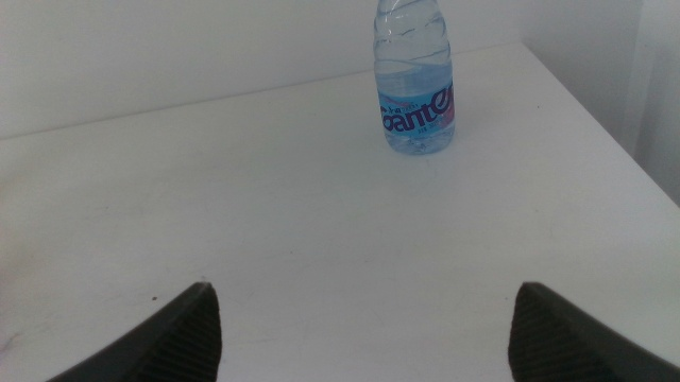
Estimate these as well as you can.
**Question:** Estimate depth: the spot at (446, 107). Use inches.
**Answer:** about 16.0 inches

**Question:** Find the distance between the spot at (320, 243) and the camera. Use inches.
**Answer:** about 14.4 inches

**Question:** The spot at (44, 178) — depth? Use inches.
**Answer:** about 20.7 inches

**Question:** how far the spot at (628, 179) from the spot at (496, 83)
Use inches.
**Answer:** about 8.0 inches

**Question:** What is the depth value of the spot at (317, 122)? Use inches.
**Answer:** about 20.6 inches

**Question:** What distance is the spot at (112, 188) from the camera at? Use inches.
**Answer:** about 19.1 inches

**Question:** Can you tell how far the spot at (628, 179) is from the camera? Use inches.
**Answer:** about 14.1 inches

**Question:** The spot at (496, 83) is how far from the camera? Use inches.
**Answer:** about 20.6 inches

